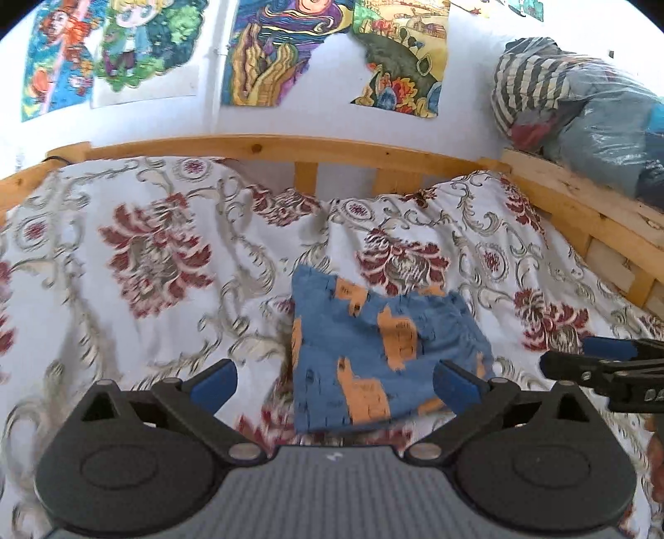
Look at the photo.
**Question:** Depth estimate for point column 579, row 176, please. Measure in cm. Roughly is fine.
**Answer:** 51

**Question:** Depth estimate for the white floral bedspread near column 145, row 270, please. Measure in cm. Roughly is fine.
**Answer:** 32

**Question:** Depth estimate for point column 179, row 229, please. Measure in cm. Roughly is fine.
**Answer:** 38

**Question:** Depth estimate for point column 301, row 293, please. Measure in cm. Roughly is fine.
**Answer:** 34

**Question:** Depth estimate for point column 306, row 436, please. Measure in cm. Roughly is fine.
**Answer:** 26

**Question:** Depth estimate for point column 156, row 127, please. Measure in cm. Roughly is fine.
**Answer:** 52

